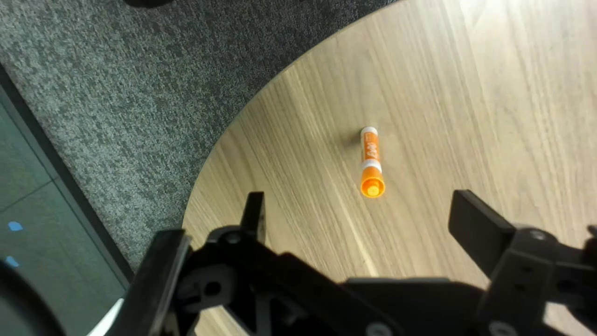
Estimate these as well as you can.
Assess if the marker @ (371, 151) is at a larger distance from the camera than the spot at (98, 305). No
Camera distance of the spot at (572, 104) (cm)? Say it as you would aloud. Thirty-three centimetres
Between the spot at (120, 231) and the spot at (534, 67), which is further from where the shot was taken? The spot at (120, 231)
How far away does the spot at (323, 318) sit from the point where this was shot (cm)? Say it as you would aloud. Seven centimetres
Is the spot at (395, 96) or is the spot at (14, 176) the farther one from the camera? The spot at (14, 176)
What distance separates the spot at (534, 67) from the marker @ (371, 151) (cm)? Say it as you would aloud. Seventeen centimetres
